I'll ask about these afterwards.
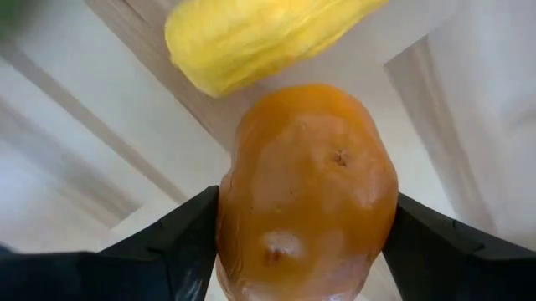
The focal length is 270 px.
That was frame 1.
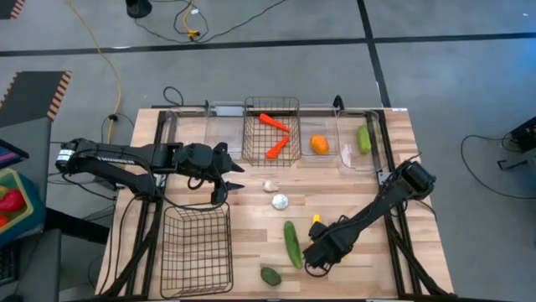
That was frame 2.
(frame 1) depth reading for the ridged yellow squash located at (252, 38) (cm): 9
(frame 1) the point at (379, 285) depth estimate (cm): 22
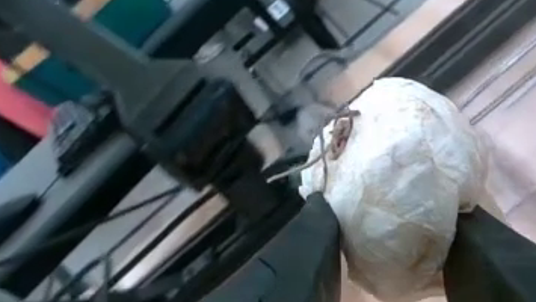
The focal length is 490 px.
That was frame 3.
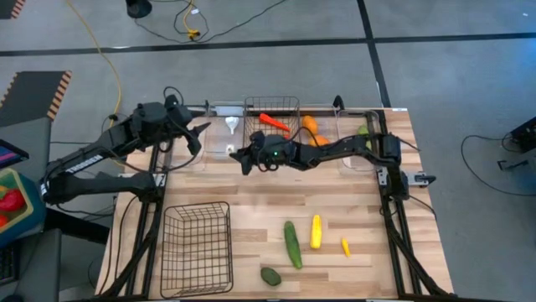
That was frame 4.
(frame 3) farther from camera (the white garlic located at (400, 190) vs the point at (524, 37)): point at (524, 37)
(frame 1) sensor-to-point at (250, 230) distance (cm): 8
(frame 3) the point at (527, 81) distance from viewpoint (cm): 36
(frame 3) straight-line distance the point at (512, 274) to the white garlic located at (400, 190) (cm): 3
